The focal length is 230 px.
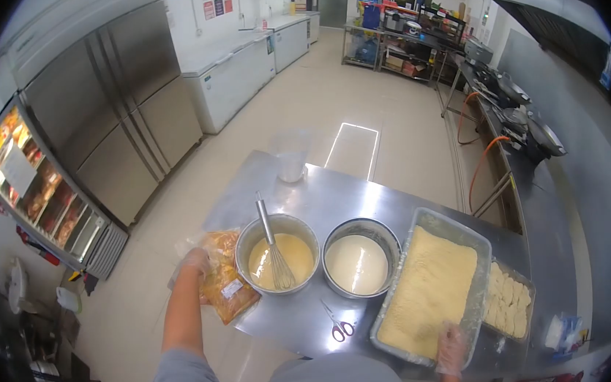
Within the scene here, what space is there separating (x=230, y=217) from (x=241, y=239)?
21.2 centimetres

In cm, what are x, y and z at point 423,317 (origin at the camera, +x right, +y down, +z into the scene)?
(36.9, 39.0, 54.6)

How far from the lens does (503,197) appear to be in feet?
6.175

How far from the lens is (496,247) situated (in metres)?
0.756

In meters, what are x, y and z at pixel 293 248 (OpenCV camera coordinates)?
(-0.040, 0.189, 0.725)

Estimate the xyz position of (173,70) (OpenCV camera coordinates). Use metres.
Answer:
(-1.138, -1.053, 1.499)

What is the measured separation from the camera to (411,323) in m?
0.540

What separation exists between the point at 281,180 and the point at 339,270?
451mm

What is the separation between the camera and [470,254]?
2.075 ft

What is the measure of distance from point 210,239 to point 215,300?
21.0 cm

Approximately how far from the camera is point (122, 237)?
5.278 ft

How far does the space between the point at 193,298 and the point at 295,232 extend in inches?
14.02

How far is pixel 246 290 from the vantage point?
61.9 cm

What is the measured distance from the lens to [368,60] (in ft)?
12.300

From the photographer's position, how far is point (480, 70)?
2.173 m

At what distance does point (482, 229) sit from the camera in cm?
77.4
